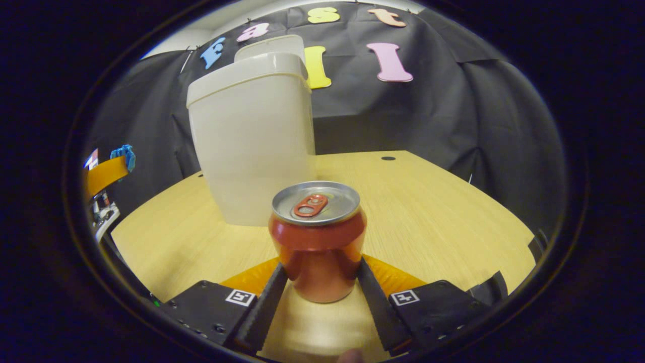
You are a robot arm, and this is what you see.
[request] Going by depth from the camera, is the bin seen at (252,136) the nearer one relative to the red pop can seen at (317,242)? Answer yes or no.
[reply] no
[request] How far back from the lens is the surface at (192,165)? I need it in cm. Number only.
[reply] 84.4
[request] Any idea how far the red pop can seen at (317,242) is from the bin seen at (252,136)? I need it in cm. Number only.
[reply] 18.5
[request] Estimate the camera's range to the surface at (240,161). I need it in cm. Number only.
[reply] 20.9
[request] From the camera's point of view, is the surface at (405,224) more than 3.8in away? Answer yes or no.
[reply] yes
